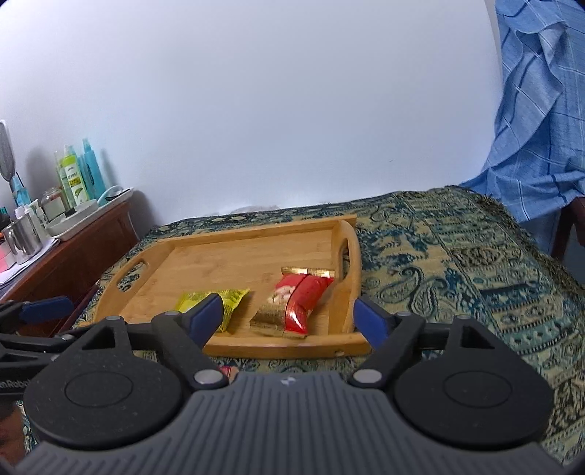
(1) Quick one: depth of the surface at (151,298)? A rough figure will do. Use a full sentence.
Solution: In this image, the depth of the surface at (151,298) is roughly 36 centimetres.
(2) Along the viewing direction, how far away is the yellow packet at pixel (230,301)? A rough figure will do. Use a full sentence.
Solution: Relative to the camera, the yellow packet at pixel (230,301) sits at a depth of 30 centimetres.
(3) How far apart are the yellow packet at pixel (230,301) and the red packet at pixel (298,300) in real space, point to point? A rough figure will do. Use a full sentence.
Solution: The real-world distance between the yellow packet at pixel (230,301) and the red packet at pixel (298,300) is approximately 9 centimetres.
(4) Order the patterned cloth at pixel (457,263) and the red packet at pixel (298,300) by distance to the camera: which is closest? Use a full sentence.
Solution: Between the patterned cloth at pixel (457,263) and the red packet at pixel (298,300), the one closer to the camera is the red packet.
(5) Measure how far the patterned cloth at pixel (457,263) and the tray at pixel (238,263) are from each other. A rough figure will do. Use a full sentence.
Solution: The segment joining the patterned cloth at pixel (457,263) and the tray at pixel (238,263) has a length of 31 centimetres.
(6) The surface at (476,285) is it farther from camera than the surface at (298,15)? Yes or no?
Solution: No
